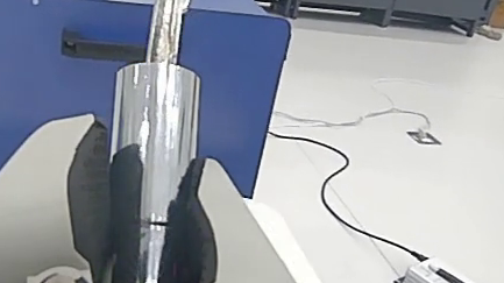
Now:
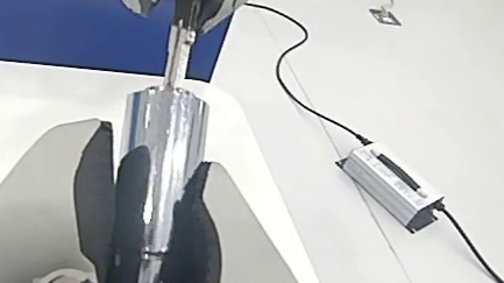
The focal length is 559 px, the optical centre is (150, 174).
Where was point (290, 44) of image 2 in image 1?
[332, 171]
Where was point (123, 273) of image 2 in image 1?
moved
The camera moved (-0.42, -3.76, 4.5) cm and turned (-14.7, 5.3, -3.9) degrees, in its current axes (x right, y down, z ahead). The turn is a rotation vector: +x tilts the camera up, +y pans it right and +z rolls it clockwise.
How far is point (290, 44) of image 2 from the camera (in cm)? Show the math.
Match in image 1: (332, 171)
Lens distortion: small
Corrected for the turn = (332, 171) rotated by (14.7, -5.3, 3.9) degrees = (286, 37)
Shift in y = 37 - 44 = -7 px, too small to triangulate
Depth ≈ 212.2 cm
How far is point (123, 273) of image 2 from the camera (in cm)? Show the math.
Match in image 1: it moved, so can't triangulate
Depth ≈ 11.1 cm
